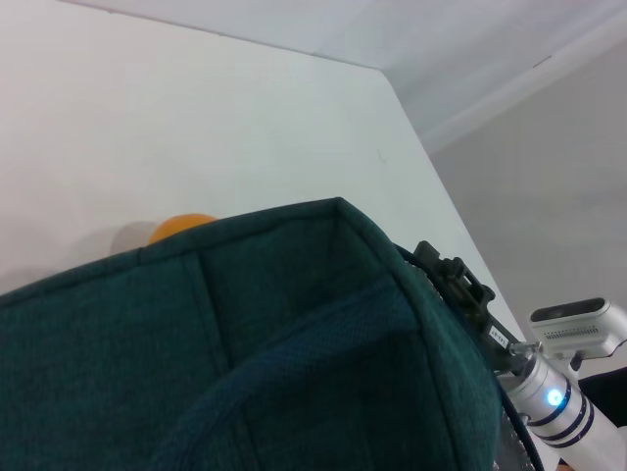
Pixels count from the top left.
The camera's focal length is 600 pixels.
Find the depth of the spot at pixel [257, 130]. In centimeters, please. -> 56.8
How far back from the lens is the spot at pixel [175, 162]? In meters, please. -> 0.460
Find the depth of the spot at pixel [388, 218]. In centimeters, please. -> 70.2
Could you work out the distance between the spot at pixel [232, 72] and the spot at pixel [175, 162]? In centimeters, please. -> 15.8
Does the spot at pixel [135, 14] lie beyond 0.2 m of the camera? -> yes
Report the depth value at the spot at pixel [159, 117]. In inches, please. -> 18.5
